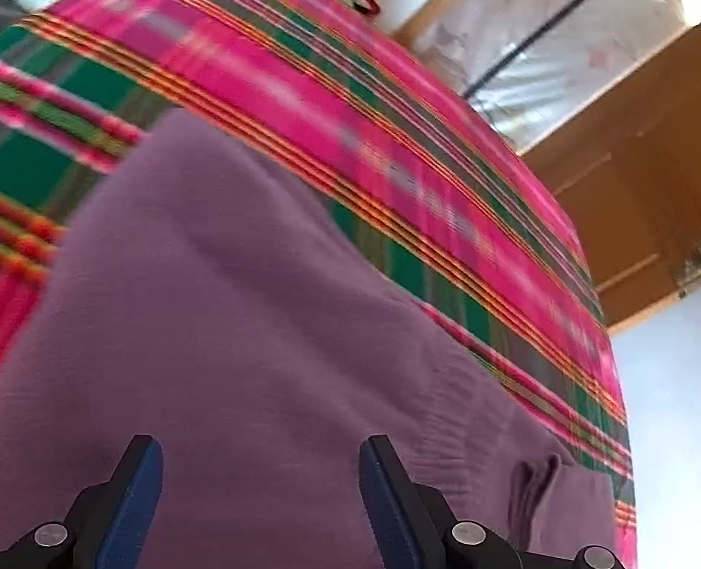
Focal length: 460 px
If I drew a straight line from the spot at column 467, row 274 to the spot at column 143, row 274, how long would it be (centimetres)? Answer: 27.6 centimeters
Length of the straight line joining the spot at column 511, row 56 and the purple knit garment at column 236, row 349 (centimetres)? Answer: 187.5 centimeters
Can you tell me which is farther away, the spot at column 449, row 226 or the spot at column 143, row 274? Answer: the spot at column 449, row 226
